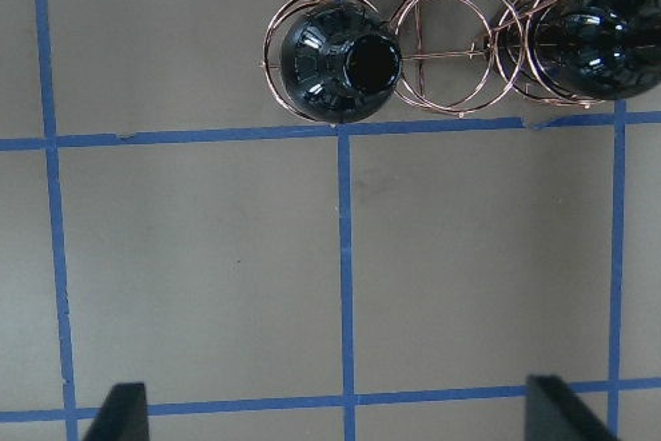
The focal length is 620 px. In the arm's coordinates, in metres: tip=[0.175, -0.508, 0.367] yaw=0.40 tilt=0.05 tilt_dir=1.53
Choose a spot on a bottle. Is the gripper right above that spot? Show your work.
Bottle: pixel (341, 54)
Where the gripper would land: (293, 211)
Error right in the picture ≈ 0.016 m
Error up in the picture ≈ 0.102 m
Picture right, in the arm's axes = (cos(yaw), sin(yaw)) = (cos(0.40), sin(0.40)) = (0.921, 0.389)
Picture up, in the arm's axes = (-sin(yaw), cos(yaw)) = (-0.389, 0.921)
Move = error right * picture right + error up * picture up = 0.016 * (0.921, 0.389) + 0.102 * (-0.389, 0.921) = (-0.025, 0.100) m
New position = tip + move = (0.175, -0.508) + (-0.025, 0.100) = (0.150, -0.408) m
Length of the move = sqrt((-0.025)^2 + 0.100^2) = 0.103 m
Lined up (within 0.02 m)? 0.103 >= 0.02, so no
